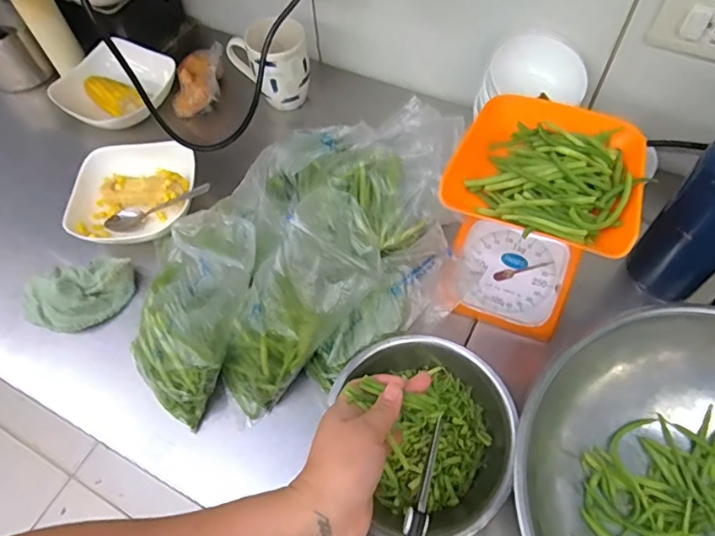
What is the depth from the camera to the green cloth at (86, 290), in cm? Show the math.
Opposite edges: (23, 310), (135, 284)
Physical span across the view ≈ 13.3 cm
Span in the image = √((135 - 23)² + (310 - 284)²) = 115 px
Focal length ≈ 510 px
Depth = focal length · physical span / span in the image = 510 · 13.3 / 115 = 59.0 cm
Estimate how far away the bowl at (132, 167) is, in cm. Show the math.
Opposite edges: (65, 206), (189, 205)
Physical span across the view ≈ 15.5 cm
Span in the image = √((189 - 65)² + (206 - 205)²) = 124 px
Depth = focal length · physical span / span in the image = 510 · 15.5 / 124 = 63.8 cm
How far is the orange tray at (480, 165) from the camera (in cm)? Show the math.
Opposite edges: (451, 157), (642, 213)
Physical span across the view ≈ 17.9 cm
Span in the image = √((642 - 451)² + (213 - 157)²) = 199 px
Depth = focal length · physical span / span in the image = 510 · 17.9 / 199 = 45.9 cm
